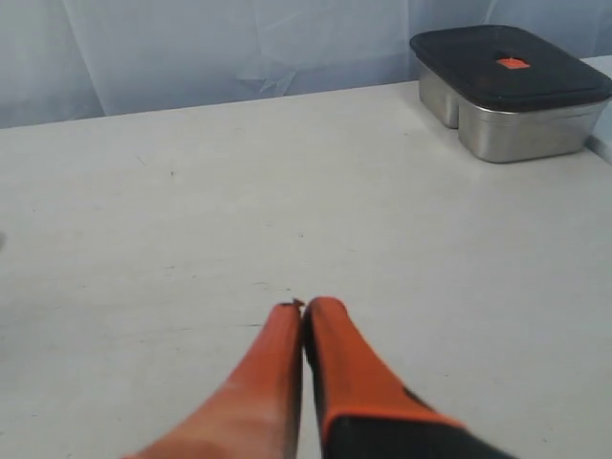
- how much behind the surface at x=510, y=362 is the surface at x=265, y=122
A. 31 centimeters
B. 46 centimeters
- A
- What's the distance to the surface at x=52, y=212 from the camera position?
A. 72 centimeters
B. 48 centimeters
C. 32 centimeters
- B
- The surface at x=98, y=360 vs the surface at x=513, y=188, which is nearer the lens?
A. the surface at x=513, y=188
B. the surface at x=98, y=360
- B
- Range to the surface at x=163, y=134?
A. 97 centimeters
B. 61 centimeters
C. 24 centimeters
D. 38 centimeters
- B
- Estimate the real-world distance between the surface at x=98, y=360 and the surface at x=52, y=212.
A. 31 centimeters
B. 21 centimeters
- B
- In the actual world, the surface at x=510, y=362 is how far from the surface at x=265, y=122?
A. 21 centimeters
B. 42 centimeters
- B
